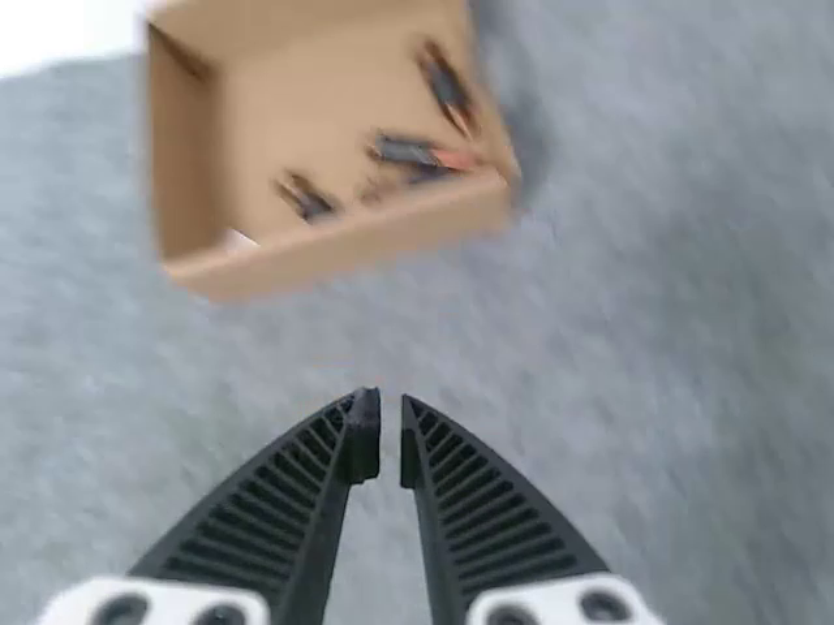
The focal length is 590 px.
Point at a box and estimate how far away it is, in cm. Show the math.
Pixel: (340, 240)
Edge pixels: (151, 152), (509, 137)
Apparent span = sqrt((509 - 151)^2 + (152 - 137)^2) = 358 px
Physical span ≈ 20.8 cm
Depth = focal length * physical span / apparent span = 590 * 20.8 / 358 = 34.3 cm
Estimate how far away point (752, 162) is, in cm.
33.8
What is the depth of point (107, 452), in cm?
36.4
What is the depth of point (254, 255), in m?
0.307
